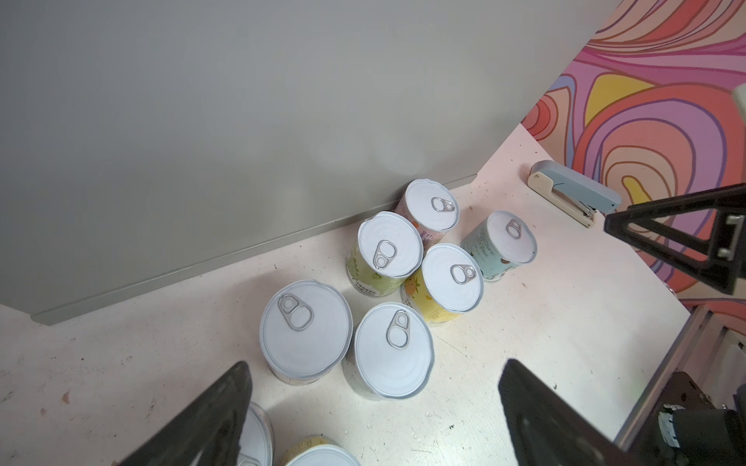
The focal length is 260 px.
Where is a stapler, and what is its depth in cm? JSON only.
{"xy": [579, 195], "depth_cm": 47.7}
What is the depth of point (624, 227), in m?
0.219
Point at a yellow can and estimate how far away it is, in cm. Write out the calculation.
Pixel: (444, 288)
Endpoints: (421, 265), (472, 309)
Size in the image = √((472 − 421)² + (309 − 265)²) = 67 px
Physical size ≈ 6.8 cm
Depth = focal length × physical size / size in the image = 260 × 6.8 / 67 = 26.4 cm
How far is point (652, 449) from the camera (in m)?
0.311
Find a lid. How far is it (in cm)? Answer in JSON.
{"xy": [394, 353], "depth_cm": 22.7}
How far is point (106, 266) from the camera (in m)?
0.197
